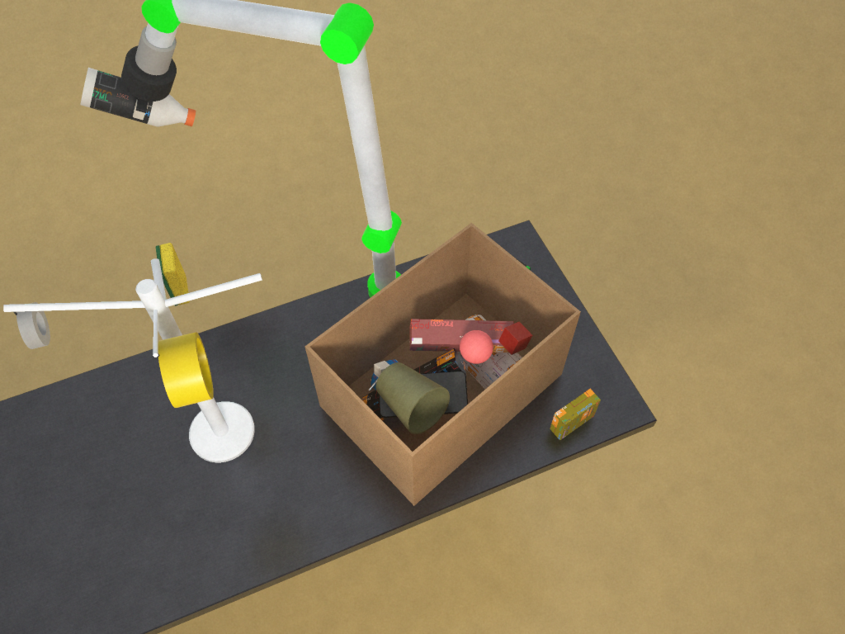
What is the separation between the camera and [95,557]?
132.6cm

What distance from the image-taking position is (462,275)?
1534 mm

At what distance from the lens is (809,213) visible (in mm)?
2664

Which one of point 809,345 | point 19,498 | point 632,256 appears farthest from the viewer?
point 632,256

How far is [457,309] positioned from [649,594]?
0.970m

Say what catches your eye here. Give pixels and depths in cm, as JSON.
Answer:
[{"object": "bottle", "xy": [124, 101], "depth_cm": 133.8}, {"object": "box", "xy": [574, 413], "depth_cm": 138.9}]

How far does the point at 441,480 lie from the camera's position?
54.89 inches

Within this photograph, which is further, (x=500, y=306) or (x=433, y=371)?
(x=500, y=306)

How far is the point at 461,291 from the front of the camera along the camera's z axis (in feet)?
5.192

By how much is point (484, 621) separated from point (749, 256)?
144.5 centimetres

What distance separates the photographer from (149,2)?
1.155m

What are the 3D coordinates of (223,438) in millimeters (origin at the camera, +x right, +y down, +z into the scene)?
(-358, 219, 1425)

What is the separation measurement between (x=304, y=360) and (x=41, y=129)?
194.8 centimetres

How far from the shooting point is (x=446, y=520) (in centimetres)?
210.6

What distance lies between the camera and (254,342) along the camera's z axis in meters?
1.550

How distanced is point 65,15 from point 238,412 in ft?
8.313

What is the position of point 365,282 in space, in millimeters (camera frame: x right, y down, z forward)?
(-116, -70, 1625)

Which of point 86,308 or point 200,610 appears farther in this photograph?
point 200,610
